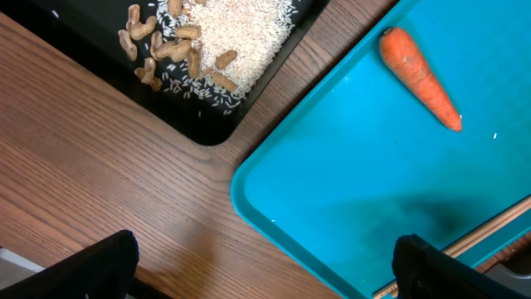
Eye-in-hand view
The black tray at (80, 32) doesn't move. Which way, right or left, does the teal serving tray at (360, 177) need to travel in the image to reach it?

Left.

Find the carrot in the image. Is the black tray at (80, 32) to the right or left of it?

Left.

So if the arm pushes the gripper 90 mm forward, do the fingertips end up past the teal serving tray at (360, 177) or not? (Y/N)

N.

